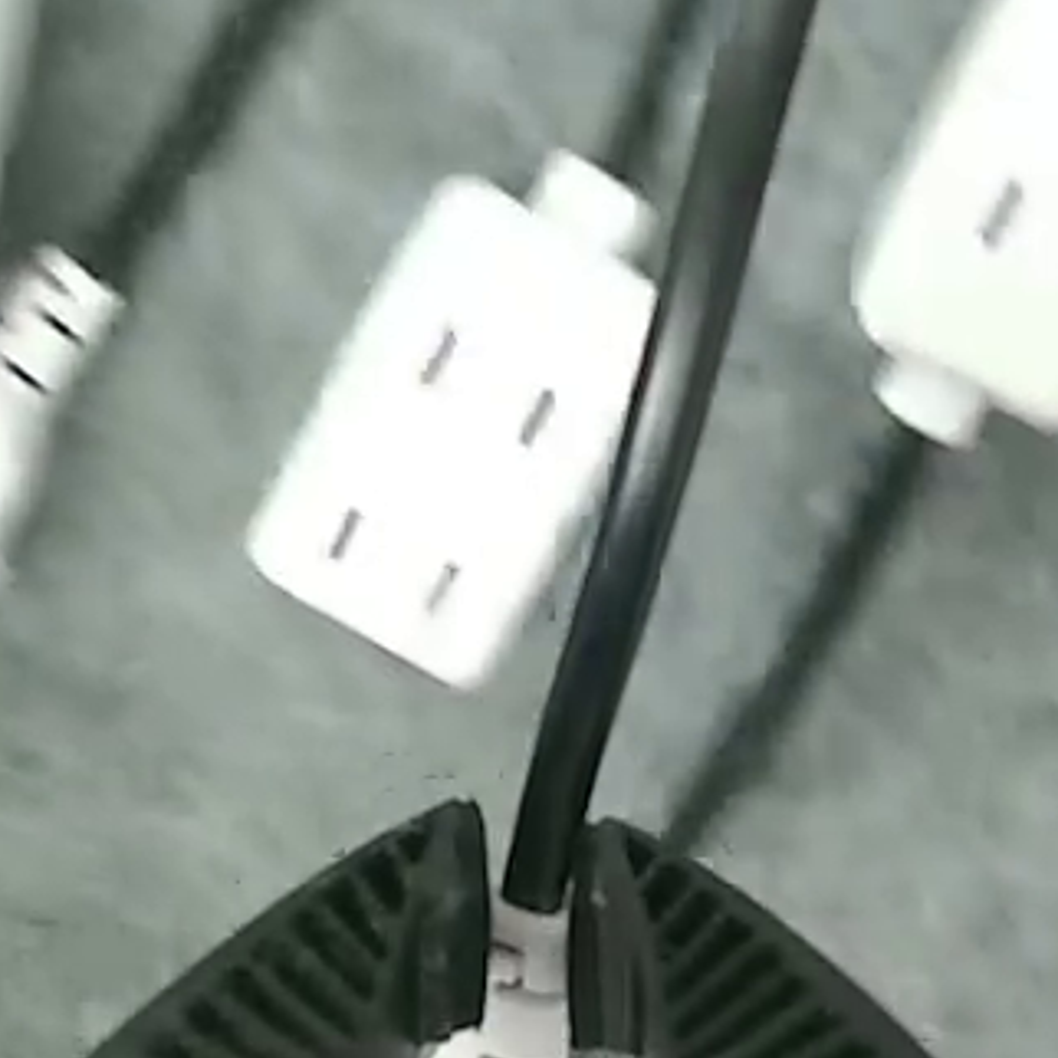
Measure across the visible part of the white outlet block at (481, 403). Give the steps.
Real span ~ 5.8 cm
Edges: (356, 630), (608, 176)
Apparent span = sqrt((608 - 356)**2 + (630 - 176)**2) = 519 px
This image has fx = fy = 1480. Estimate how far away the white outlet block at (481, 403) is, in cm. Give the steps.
Depth = focal length * real span / apparent span = 1480 * 5.8 / 519 = 16.5 cm
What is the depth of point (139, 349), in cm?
17.8
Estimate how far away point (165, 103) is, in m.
0.171
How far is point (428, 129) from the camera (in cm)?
17.2
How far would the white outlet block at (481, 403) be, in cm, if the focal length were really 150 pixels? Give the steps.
Depth = focal length * real span / apparent span = 150 * 5.8 / 519 = 1.7 cm
